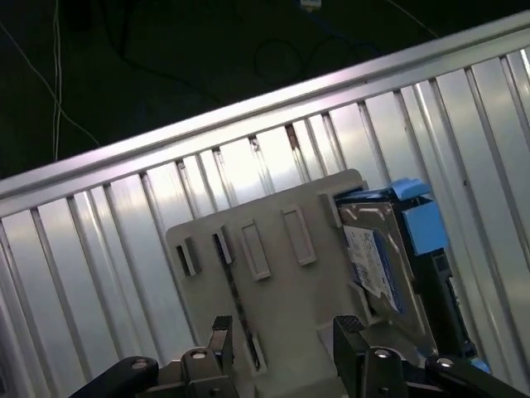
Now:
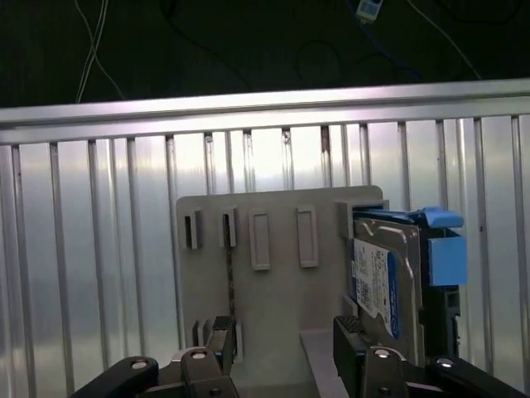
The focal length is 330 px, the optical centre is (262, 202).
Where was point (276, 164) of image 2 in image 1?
[252, 173]
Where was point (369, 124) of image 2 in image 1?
[331, 112]
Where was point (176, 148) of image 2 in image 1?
[152, 182]
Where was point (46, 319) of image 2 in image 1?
[70, 380]
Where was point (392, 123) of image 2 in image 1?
[352, 105]
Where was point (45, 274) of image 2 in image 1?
[58, 336]
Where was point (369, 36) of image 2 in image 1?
[319, 22]
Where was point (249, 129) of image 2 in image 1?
[217, 146]
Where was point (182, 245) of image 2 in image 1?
[181, 274]
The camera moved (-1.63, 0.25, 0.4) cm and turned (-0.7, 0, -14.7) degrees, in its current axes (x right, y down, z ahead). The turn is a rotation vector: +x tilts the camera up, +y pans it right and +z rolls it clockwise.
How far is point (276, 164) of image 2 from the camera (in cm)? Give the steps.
In image 1: (252, 173)
Lens distortion: small
Corrected for the turn = (252, 173) rotated by (0.7, 0, 14.7) degrees = (260, 167)
Parallax in x = 260 − 276 = -16 px
Pixels from centre = 260 − 262 = -2 px
Depth = (focal length × move right − pixels from centre × move ahead) / parallax = (330 × (-1.63) − (-2) × 0.4) / (-16) = (-537.9 − (-0.8)) / (-16) = -537.1 / (-16) = 33.6 cm
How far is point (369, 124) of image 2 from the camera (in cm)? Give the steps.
In image 1: (331, 112)
Lens distortion: small
Corrected for the turn = (331, 112) rotated by (0.7, 0, 14.7) degrees = (352, 128)
Parallax in x = 352 − 369 = -17 px
Pixels from centre = 352 − 262 = 90 px
Depth = (focal length × move right − pixels from centre × move ahead) / parallax = (330 × (-1.63) − 90 × 0.4) / (-17) = (-537.9 − 36) / (-17) = -573.9 / (-17) = 33.8 cm
